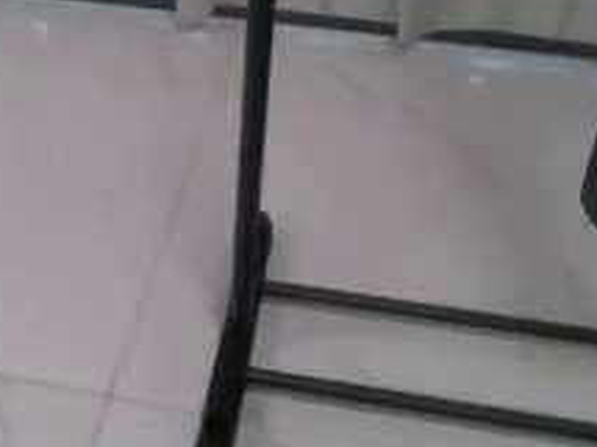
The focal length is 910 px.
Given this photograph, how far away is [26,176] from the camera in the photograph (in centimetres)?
122.5

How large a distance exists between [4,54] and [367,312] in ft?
2.520

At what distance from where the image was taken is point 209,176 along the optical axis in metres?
1.277

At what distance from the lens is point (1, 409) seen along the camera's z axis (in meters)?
0.936

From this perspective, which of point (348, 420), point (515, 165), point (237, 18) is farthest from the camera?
point (237, 18)

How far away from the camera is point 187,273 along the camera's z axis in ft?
3.693

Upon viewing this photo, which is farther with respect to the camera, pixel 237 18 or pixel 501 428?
pixel 237 18

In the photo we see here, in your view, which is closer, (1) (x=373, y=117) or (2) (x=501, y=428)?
(2) (x=501, y=428)

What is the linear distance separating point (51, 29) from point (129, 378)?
780mm

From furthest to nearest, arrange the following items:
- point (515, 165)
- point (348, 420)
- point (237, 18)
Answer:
point (237, 18) → point (515, 165) → point (348, 420)

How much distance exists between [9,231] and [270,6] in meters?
0.560

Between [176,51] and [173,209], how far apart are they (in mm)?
410

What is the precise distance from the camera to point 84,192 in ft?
3.988

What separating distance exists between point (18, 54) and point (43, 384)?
0.694m

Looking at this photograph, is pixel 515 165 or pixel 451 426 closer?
pixel 451 426

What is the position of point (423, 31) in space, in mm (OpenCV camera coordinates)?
(215, -338, 1613)

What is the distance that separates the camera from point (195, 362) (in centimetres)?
102.3

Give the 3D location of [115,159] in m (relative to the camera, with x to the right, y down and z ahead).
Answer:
(-0.264, -0.092, 1.276)

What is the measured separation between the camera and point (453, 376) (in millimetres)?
1057

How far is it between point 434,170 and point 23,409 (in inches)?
27.00

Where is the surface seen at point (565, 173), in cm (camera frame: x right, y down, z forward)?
(37.7, -7.5, 136.2)

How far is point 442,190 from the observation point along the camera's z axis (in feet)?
4.303

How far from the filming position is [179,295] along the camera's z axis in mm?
1095
